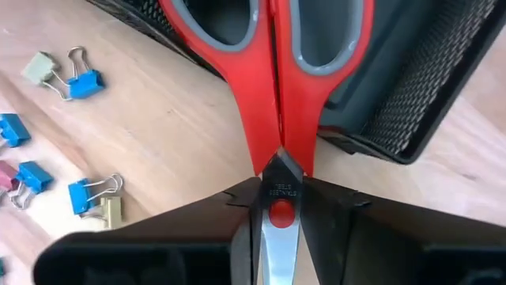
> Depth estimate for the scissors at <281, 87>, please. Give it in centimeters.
Approximately 9.0 cm.
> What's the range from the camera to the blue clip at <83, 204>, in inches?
Somewhere near 5.0 in.
